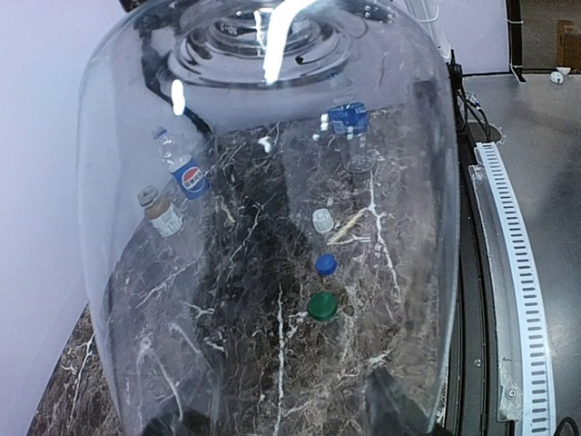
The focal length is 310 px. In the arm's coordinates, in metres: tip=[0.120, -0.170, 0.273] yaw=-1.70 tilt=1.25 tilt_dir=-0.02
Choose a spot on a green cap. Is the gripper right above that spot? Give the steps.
Green cap: pixel (323, 304)
Going straight down, the gripper lands: below the image
Gap right in the image ~ -0.027 m
Gap up in the image ~ 0.155 m
Image right, in the arm's axes = (cos(yaw), sin(yaw)) = (cos(-1.70), sin(-1.70)) = (-0.129, -0.992)
Image up, in the arm's axes = (-sin(yaw), cos(yaw)) = (0.992, -0.129)
Move = gap right * image right + gap up * image up = -0.027 * (-0.129, -0.992) + 0.155 * (0.992, -0.129) = (0.157, 0.007) m
Target = tip + move = (0.120, -0.170) + (0.157, 0.007) = (0.277, -0.163) m
Length of the move = sqrt(0.157**2 + 0.007**2) = 0.157 m
Lined up (within 0.02 m)? 0.157 >= 0.02, so no
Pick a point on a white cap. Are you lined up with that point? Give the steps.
White cap: pixel (323, 222)
Going straight down, the gripper lands: below the image
Gap right in the image ~ -0.012 m
Gap up in the image ~ 0.264 m
Image right, in the arm's axes = (cos(yaw), sin(yaw)) = (cos(-1.70), sin(-1.70)) = (-0.129, -0.992)
Image up, in the arm's axes = (-sin(yaw), cos(yaw)) = (0.992, -0.129)
Move = gap right * image right + gap up * image up = -0.012 * (-0.129, -0.992) + 0.264 * (0.992, -0.129) = (0.263, -0.022) m
Target = tip + move = (0.120, -0.170) + (0.263, -0.022) = (0.383, -0.192) m
Length of the move = sqrt(0.263**2 + (-0.022)**2) = 0.264 m
Lined up (within 0.02 m)? 0.264 >= 0.02, so no
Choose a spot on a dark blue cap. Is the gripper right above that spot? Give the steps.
Dark blue cap: pixel (325, 263)
Going straight down, the gripper lands: below the image
Gap right in the image ~ -0.018 m
Gap up in the image ~ 0.205 m
Image right, in the arm's axes = (cos(yaw), sin(yaw)) = (cos(-1.70), sin(-1.70)) = (-0.129, -0.992)
Image up, in the arm's axes = (-sin(yaw), cos(yaw)) = (0.992, -0.129)
Move = gap right * image right + gap up * image up = -0.018 * (-0.129, -0.992) + 0.205 * (0.992, -0.129) = (0.206, -0.009) m
Target = tip + move = (0.120, -0.170) + (0.206, -0.009) = (0.326, -0.179) m
Length of the move = sqrt(0.206**2 + (-0.009)**2) = 0.206 m
Lined up (within 0.02 m)? 0.206 >= 0.02, so no
